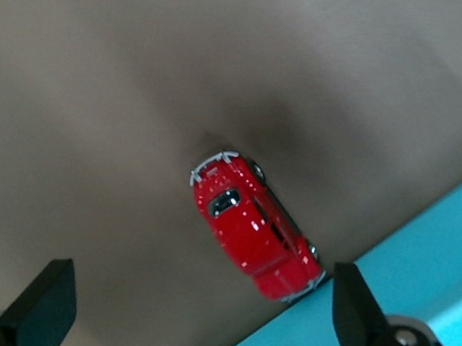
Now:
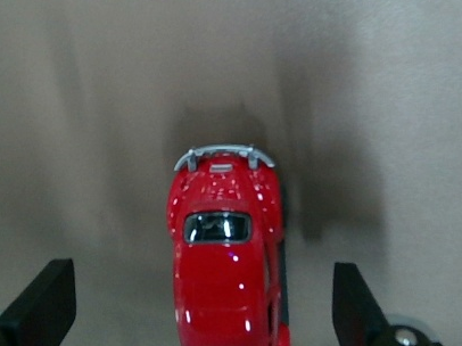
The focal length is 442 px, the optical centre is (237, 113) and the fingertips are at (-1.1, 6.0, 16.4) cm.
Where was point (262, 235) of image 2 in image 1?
[248, 193]
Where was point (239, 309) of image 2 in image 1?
[258, 236]
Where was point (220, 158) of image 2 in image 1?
[208, 167]
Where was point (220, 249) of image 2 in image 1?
[232, 211]
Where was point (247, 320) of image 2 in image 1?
[266, 240]
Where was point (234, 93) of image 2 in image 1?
[200, 129]
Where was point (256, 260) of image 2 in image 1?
[251, 207]
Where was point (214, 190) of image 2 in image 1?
[214, 184]
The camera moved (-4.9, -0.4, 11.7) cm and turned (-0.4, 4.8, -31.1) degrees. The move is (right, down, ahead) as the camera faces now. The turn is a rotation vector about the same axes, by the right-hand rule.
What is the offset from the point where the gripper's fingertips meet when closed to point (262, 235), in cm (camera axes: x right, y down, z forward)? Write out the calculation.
Same point in image 1: (248, 193)
Lens distortion: small
Without the rotation = (248, 193) rotated by (0.4, -4.8, 31.1) degrees = (170, 175)
Shift in x = 170 - 262 = -92 px
Pixels from centre = 170 - 237 = -67 px
Depth = (focal length * move right - pixels from centre * move ahead) / shift = (442 * (-4.9) - (-67) * 11.7) / (-92) = (-2165.8 - (-783.9)) / (-92) = -1381.9 / (-92) = 15.0 cm
Right of the camera = (x - centre x) * depth / focal length = (262 - 237) * 15.0 / 442 = 0.8 cm
Down from the camera = (y - centre y) * depth / focal length = (235 - 113) * 15.0 / 442 = 4.1 cm
From the fingertips = (right, down, depth) - fingertips = (0.8, 4.1, 15.0) - (-1.1, 6.0, 16.4) = (1.9, -1.9, -1.4) cm
Would the fingertips close on that exact spot? no
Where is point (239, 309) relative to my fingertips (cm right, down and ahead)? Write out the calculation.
Same point in image 1: (258, 236)
Lens distortion: small
Without the rotation = (258, 236) rotated by (0.4, -4.8, 31.1) degrees = (157, 217)
Shift in y = 217 - 309 = -92 px
Pixels from centre = 217 - 113 = 104 px
Depth = (focal length * move down - pixels from centre * move ahead) / shift = (442 * (-0.4) - 104 * 11.7) / (-92) = (-176.8 - 1216.8) / (-92) = -1393.6 / (-92) = 15.1 cm
Right of the camera = (x - centre x) * depth / focal length = (239 - 237) * 15.1 / 442 = 0.1 cm
Down from the camera = (y - centre y) * depth / focal length = (309 - 113) * 15.1 / 442 = 6.7 cm
From the fingertips = (right, down, depth) - fingertips = (0.1, 6.7, 15.1) - (-1.1, 6.0, 16.4) = (1.2, 0.7, -1.3) cm
Would the fingertips close on that exact spot? yes
